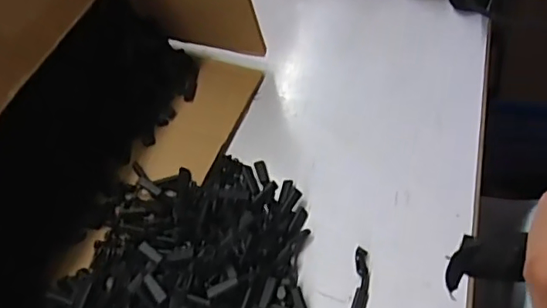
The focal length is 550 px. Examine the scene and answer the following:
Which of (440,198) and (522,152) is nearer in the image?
(440,198)

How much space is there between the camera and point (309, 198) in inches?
18.37

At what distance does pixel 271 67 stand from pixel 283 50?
0.068ft

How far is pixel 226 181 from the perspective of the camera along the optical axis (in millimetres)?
476

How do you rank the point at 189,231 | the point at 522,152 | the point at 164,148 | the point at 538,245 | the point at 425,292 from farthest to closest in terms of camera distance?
the point at 522,152 > the point at 164,148 > the point at 189,231 > the point at 425,292 > the point at 538,245

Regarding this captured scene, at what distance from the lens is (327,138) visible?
497 mm

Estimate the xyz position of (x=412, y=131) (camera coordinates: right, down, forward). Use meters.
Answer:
(0.126, -0.020, 0.486)

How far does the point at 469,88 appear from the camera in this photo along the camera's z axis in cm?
49.3

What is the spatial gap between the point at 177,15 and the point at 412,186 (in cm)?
26.7

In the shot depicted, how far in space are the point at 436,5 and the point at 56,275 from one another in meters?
0.427

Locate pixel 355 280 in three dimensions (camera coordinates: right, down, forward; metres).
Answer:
(0.064, 0.095, 0.426)

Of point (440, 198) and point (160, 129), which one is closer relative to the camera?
point (440, 198)

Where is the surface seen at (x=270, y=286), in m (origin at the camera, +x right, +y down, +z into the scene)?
(0.000, 0.097, 0.423)

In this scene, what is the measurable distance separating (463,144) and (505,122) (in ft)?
2.060

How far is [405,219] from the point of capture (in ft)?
1.455

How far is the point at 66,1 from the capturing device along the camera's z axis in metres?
0.423

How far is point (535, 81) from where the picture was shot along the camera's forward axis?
1.707 meters

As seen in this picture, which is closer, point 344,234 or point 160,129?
point 344,234

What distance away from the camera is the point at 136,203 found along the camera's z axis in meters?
0.480

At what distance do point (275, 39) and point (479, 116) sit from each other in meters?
0.213

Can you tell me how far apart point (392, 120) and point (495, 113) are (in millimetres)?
591

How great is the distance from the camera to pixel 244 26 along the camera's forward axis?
1.651 ft

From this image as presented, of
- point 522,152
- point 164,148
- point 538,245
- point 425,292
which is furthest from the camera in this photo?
point 522,152
